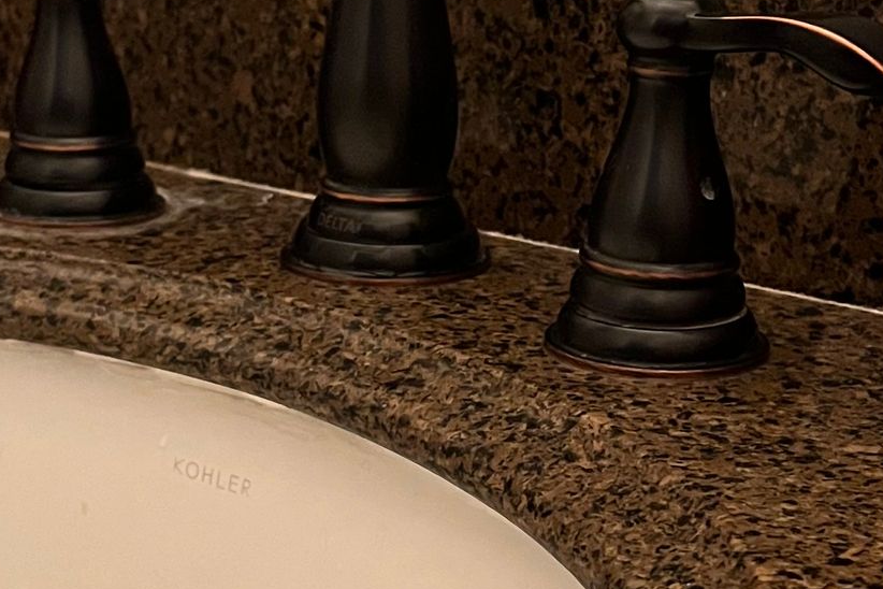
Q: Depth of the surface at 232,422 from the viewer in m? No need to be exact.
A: The camera is 0.85 m from the surface at 232,422.
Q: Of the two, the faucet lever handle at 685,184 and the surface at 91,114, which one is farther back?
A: Looks like the surface at 91,114.
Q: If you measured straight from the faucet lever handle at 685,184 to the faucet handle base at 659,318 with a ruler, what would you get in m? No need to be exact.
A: roughly 0.03 m
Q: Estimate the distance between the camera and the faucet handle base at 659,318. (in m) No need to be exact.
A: It's about 0.81 m away.
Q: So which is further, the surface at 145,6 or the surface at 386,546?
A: The surface at 145,6 sits farther back.
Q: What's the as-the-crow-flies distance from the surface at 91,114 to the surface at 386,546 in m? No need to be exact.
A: My estimate is 0.20 m.
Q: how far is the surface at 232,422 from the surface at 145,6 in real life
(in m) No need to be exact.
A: The distance is about 0.22 m.
